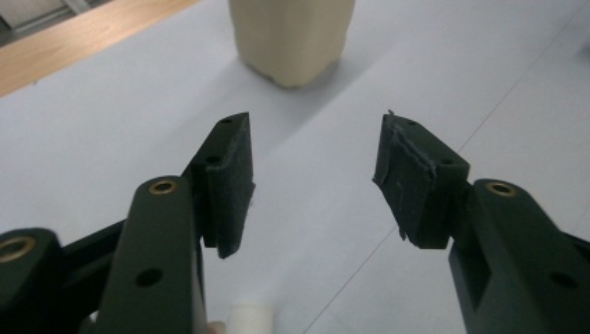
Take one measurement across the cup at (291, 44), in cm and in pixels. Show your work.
Actual size: about 9.3 cm
Edge pixels: (237, 44), (344, 44)
Size in the image = 344 - 237 = 107 px
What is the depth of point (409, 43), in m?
0.305
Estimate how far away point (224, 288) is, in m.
0.184
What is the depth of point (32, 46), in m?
0.311
